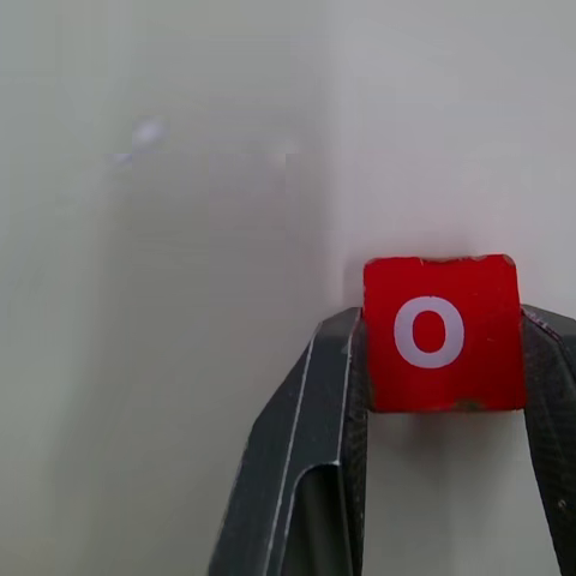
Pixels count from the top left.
Q1. Can you tell how far the red block is from the camera? Tell me briefly.
A1. The camera sees the red block at a depth of 96 millimetres.

Q2. Determine whether the red block is wider than 14 millimetres. (Y/N)
A2. Y

